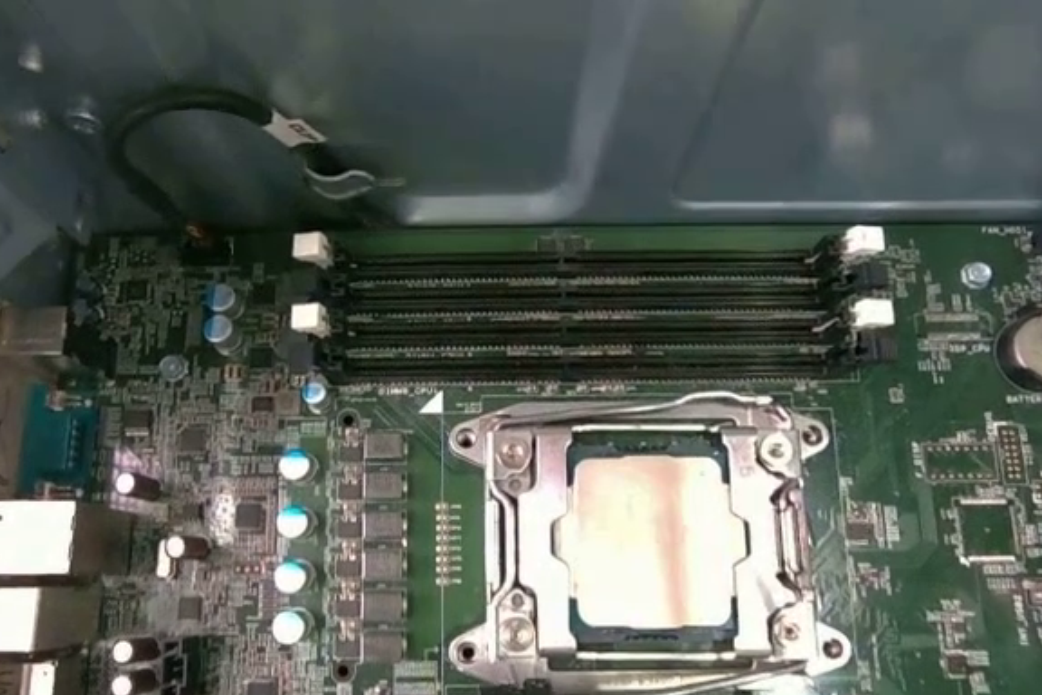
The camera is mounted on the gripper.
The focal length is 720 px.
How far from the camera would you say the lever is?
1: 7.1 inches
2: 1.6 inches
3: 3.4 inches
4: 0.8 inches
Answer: 1
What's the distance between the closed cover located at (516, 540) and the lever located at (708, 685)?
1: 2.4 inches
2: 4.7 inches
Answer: 1
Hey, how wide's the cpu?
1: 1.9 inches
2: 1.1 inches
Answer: 1
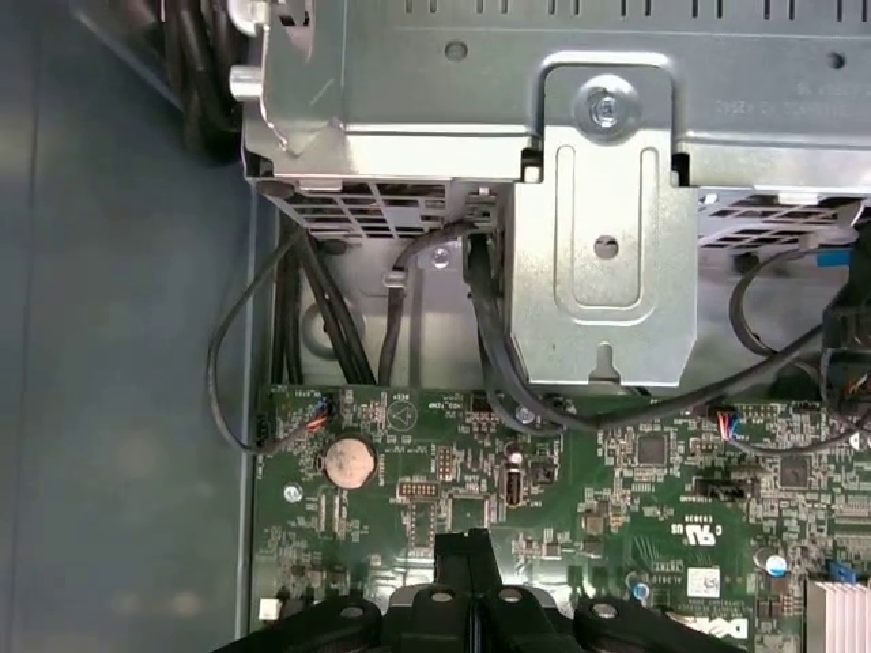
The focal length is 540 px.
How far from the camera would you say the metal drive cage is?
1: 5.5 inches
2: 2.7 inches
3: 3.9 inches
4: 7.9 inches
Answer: 1
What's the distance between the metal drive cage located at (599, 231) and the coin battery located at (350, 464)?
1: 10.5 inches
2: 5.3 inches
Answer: 2
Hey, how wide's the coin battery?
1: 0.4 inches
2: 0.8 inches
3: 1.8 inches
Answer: 2
